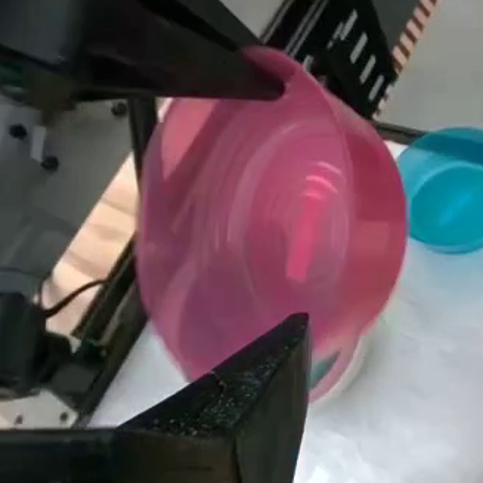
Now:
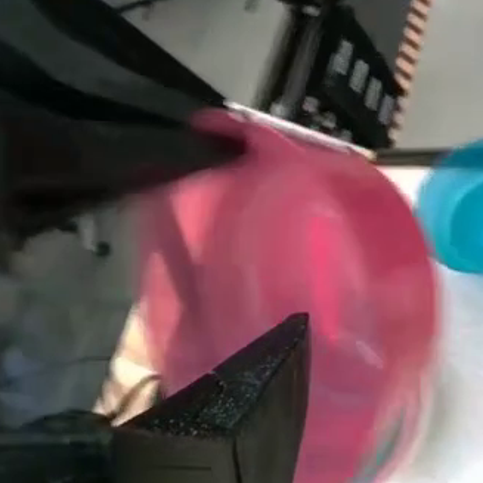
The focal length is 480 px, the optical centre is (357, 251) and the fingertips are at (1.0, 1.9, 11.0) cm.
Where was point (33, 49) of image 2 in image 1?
out of view
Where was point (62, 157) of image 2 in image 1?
[133, 38]
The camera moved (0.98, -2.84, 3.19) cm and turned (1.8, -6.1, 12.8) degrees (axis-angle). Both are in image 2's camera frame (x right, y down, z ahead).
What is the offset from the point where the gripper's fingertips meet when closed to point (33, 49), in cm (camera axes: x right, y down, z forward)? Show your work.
Same point in image 1: out of view, so can't triangulate
Estimated depth ≈ 11.7 cm
Right of the camera = (x - centre x) · depth / focal length = (33 - 357) · 11.7 / 480 = -7.9 cm
Down from the camera = (y - centre y) · depth / focal length = (49 - 251) · 11.7 / 480 = -4.9 cm
Offset = (right, down, depth) - fingertips = (-7.9, -4.9, 11.7) - (1.0, 1.9, 11.0) = (-8.9, -6.8, 0.7) cm
Is that point where the fingertips would close? no
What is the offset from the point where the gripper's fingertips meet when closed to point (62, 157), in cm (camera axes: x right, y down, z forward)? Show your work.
Same point in image 1: (133, 38)
Lens distortion: small
Corrected for the turn = (133, 38) rotated by (-1.8, 6.1, -12.8) degrees = (157, 111)
Shift in x = 157 - 62 = 95 px
Pixels from centre = 157 - 357 = -200 px
Depth = (focal length · move right - pixels from centre · move ahead) / shift = (480 · 0.98 - (-200) · 3.19) / 95 = (470.4 - (-638)) / 95 = 1108.4 / 95 = 11.7 cm
Right of the camera = (x - centre x) · depth / focal length = (62 - 357) · 11.7 / 480 = -7.2 cm
Down from the camera = (y - centre y) · depth / focal length = (157 - 251) · 11.7 / 480 = -2.3 cm
Offset = (right, down, depth) - fingertips = (-7.2, -2.3, 11.7) - (1.0, 1.9, 11.0) = (-8.2, -4.2, 0.7) cm
Is that point where the fingertips would close? no
